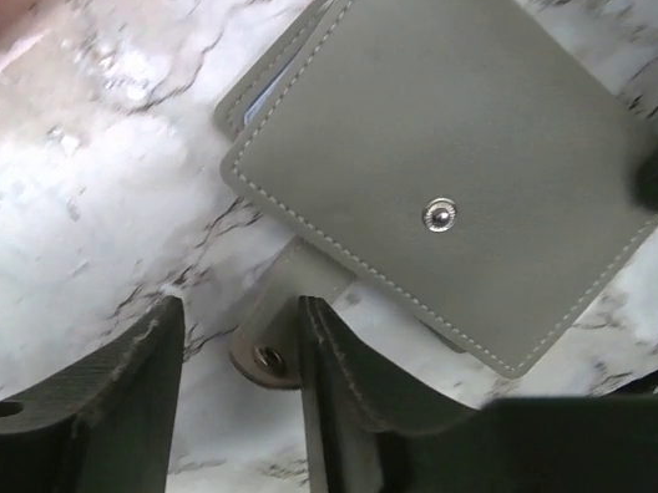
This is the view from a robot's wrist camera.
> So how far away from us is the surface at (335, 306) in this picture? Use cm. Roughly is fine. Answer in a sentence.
From the viewpoint of this photo, the surface at (335, 306) is 16 cm away.
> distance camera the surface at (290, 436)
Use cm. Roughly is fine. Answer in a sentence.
Along the camera's viewing axis, the surface at (290, 436) is 17 cm out.
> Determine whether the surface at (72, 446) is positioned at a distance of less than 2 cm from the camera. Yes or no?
no
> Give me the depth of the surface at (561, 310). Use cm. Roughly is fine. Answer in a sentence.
From where the picture was taken, the surface at (561, 310) is about 15 cm away.
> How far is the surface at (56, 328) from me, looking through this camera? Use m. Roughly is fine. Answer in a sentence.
In camera coordinates, the surface at (56, 328) has a depth of 0.15 m.
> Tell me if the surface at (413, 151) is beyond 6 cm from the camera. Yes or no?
yes
